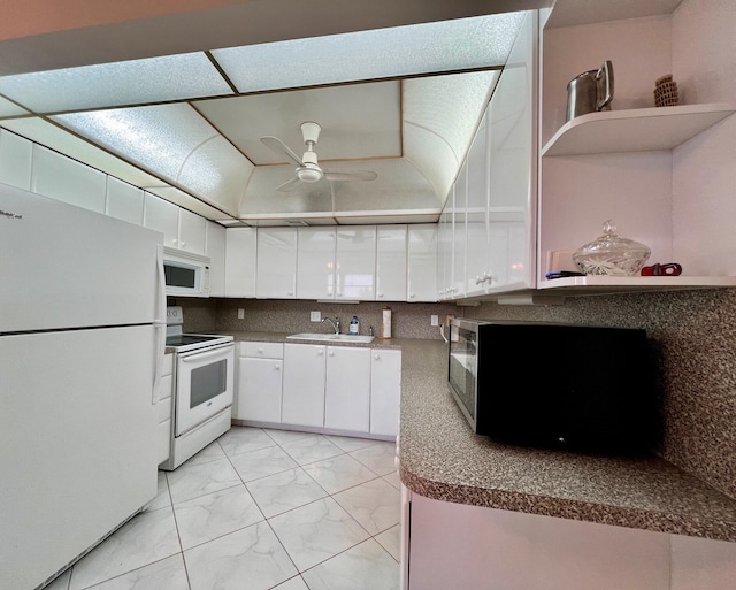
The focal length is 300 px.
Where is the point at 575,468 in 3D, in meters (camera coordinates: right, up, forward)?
(0.47, -0.39, 0.67)

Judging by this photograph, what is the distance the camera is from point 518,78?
91 centimetres

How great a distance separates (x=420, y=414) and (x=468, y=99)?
4.69ft

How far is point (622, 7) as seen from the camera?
28.1 inches

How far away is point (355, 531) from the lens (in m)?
1.60

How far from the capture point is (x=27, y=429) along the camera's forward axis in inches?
44.8

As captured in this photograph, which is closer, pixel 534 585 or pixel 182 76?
pixel 534 585

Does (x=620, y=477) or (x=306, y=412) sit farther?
(x=306, y=412)

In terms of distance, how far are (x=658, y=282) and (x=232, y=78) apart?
1.63m

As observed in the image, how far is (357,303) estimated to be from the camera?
10.7 ft

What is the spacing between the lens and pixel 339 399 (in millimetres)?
2719

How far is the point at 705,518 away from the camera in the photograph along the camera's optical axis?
1.67ft

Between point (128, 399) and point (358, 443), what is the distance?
1.75 metres

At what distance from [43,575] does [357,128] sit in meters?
2.73

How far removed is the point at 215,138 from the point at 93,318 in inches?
60.0

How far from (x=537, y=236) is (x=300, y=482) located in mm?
2086

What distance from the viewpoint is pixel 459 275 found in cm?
174

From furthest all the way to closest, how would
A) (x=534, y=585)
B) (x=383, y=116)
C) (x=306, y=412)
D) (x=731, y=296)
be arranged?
(x=306, y=412), (x=383, y=116), (x=534, y=585), (x=731, y=296)

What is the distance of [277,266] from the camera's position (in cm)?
314

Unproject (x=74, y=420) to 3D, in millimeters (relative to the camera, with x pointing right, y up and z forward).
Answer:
(-1274, -544, 1294)

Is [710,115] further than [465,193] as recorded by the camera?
No

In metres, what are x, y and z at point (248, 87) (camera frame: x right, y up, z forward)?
(-0.54, 0.93, 1.34)

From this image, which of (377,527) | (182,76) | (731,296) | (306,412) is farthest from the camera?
(306,412)
